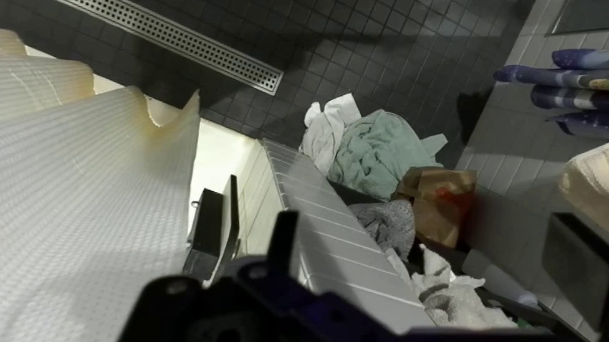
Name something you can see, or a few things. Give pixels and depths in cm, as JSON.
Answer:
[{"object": "brown paper bag", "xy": [439, 201], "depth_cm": 111.4}, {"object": "tiled partition wall", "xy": [340, 238], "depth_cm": 61.1}, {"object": "green cloth", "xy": [380, 150], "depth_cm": 129.9}]

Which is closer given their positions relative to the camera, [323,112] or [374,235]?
[374,235]

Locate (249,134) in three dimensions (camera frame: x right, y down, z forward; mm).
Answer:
(-151, -103, 1299)

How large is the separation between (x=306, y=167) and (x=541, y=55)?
0.712 meters

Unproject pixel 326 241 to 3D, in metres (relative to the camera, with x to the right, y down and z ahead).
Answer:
(0.028, 0.089, 0.573)

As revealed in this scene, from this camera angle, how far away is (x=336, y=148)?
4.225 ft

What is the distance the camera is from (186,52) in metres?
1.235

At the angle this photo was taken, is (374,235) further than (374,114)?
No

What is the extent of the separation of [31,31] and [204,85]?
42.2 cm

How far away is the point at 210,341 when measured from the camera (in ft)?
0.370

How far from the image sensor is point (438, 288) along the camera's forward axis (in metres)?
0.698

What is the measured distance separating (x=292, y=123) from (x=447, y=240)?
1.760ft

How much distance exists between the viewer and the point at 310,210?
2.255 feet

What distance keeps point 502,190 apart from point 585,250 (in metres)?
1.100

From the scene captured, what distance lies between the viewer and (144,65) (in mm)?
1232

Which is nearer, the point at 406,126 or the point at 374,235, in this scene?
the point at 374,235

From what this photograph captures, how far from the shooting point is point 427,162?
132.0cm

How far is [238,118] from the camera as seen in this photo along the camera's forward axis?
1.286 meters
